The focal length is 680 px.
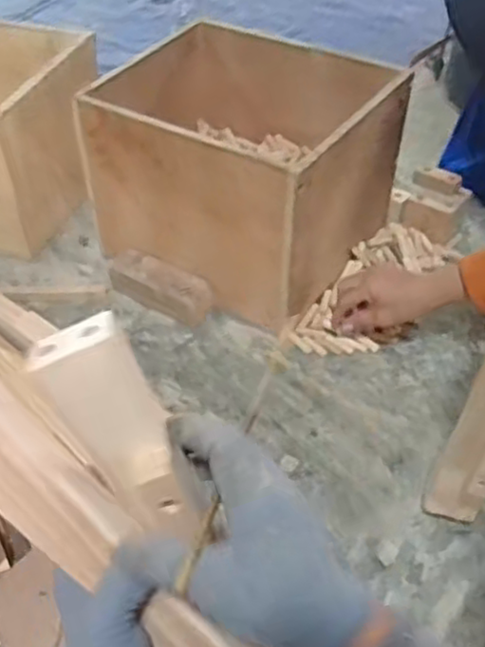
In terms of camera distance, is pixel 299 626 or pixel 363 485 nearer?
pixel 299 626

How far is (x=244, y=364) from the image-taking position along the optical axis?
0.86m

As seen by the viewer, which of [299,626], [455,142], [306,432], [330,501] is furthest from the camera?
[455,142]

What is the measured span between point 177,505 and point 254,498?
0.145ft

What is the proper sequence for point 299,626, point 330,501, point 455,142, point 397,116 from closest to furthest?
point 299,626 → point 330,501 → point 397,116 → point 455,142

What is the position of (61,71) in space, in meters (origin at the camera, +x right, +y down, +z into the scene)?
(-0.248, -0.337, 0.954)

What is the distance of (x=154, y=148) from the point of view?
2.712ft

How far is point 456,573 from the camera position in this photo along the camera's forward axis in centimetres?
65.9

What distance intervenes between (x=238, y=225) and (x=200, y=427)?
499 mm

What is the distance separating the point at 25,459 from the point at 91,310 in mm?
579

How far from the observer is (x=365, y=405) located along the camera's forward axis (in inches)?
32.11

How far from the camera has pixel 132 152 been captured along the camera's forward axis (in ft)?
2.79

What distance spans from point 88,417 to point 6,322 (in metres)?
0.55

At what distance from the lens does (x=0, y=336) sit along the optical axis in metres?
0.85

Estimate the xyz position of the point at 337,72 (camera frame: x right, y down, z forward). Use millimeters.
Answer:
(116, -312, 926)

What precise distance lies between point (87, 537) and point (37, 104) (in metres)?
0.73

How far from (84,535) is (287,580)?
0.11 metres

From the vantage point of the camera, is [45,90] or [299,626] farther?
[45,90]

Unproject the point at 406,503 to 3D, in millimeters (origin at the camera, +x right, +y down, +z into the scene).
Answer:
(171, 190, 714)

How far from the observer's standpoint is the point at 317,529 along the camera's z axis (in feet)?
1.12

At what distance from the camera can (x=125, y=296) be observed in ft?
3.07

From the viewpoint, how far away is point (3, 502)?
13.61 inches

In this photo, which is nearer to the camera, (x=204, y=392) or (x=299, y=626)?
(x=299, y=626)
